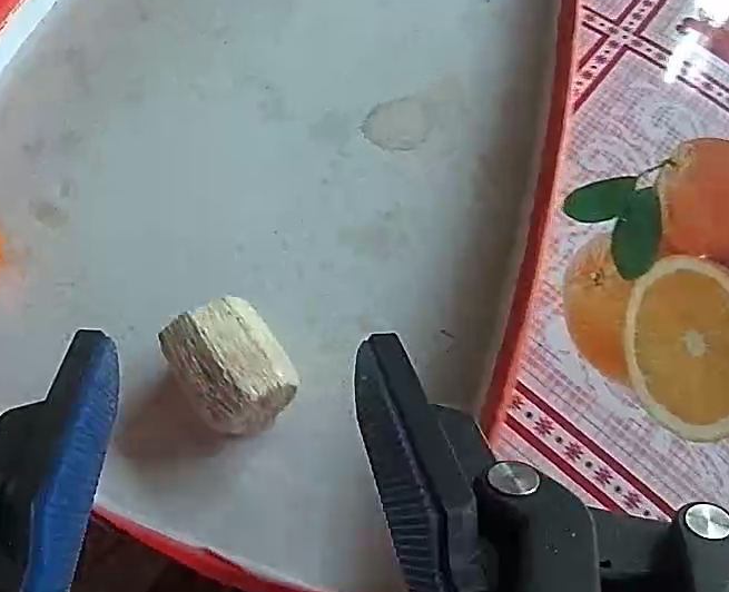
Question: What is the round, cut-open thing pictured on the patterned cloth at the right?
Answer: A halved orange

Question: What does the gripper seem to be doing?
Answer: Getting ready to pick up a beige chunk

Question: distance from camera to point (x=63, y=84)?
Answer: 21.6 cm

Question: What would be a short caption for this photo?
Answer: Gripper over a pale chunk on a tray

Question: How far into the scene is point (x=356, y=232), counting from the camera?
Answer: 18.2 cm

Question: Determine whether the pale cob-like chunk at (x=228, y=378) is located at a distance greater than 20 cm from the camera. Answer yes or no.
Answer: no

